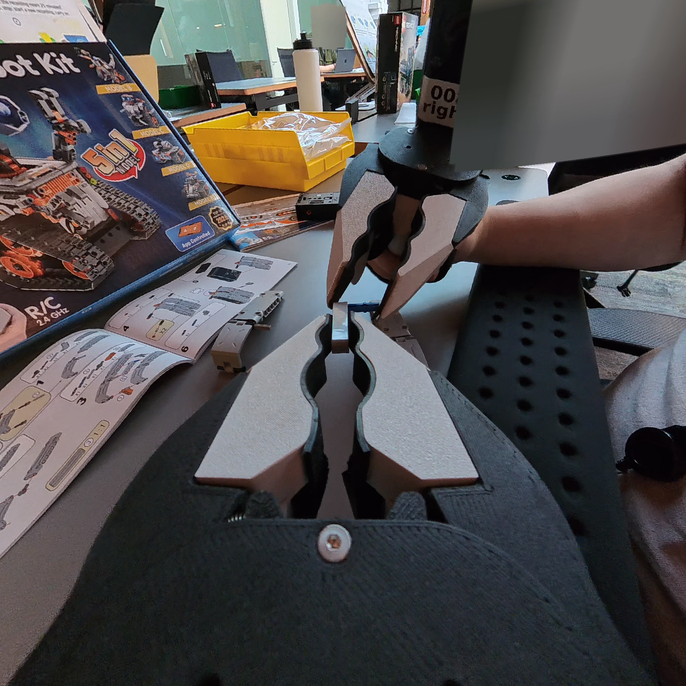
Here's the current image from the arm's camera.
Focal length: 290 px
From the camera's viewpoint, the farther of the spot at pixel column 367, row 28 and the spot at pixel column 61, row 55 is the spot at pixel column 367, row 28.
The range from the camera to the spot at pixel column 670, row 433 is 173 mm.
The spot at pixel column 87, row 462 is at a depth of 193 mm.
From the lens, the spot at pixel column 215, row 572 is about 47 mm away.
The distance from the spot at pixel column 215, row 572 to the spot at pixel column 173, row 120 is 2188 mm.
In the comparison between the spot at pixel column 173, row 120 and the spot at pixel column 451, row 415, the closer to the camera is the spot at pixel column 451, row 415.
